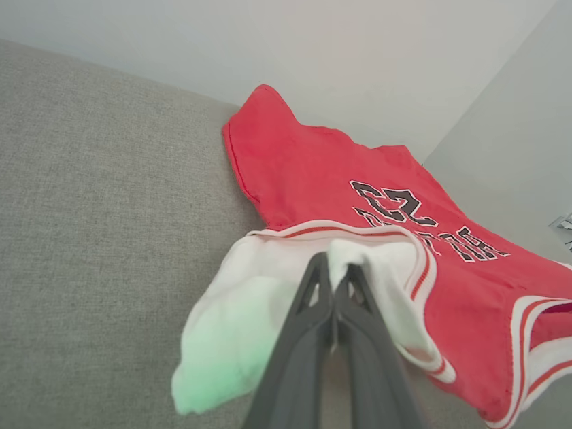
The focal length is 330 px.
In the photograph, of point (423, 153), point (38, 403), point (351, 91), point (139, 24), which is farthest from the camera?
point (423, 153)

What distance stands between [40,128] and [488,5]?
69.4 centimetres

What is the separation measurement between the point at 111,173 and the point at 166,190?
39 mm

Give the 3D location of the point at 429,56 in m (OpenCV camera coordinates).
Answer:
(0.275, -0.307, 0.607)

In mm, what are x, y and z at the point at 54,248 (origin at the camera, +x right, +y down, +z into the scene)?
(-133, 19, 211)

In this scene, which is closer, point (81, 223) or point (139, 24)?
point (81, 223)

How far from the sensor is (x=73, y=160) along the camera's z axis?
25.9cm

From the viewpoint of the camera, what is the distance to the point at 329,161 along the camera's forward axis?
381 millimetres

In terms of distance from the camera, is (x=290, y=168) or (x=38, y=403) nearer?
(x=38, y=403)

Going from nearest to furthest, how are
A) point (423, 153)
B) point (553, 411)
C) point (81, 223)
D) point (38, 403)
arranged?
1. point (38, 403)
2. point (81, 223)
3. point (553, 411)
4. point (423, 153)

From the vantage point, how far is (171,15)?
0.488 metres

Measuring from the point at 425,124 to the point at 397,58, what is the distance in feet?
0.641

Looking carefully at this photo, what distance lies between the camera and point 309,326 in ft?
0.240

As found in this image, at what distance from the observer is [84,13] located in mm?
468

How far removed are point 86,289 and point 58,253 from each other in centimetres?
2.9

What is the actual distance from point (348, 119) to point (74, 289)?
0.587 m

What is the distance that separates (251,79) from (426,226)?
0.394 metres

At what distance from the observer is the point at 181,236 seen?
0.245 m

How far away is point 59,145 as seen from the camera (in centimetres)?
26.5

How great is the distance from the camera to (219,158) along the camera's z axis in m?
0.316

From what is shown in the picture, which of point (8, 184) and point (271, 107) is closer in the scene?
point (8, 184)

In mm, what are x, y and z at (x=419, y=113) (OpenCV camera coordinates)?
(294, -224, 705)

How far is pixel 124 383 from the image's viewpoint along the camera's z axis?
181 millimetres
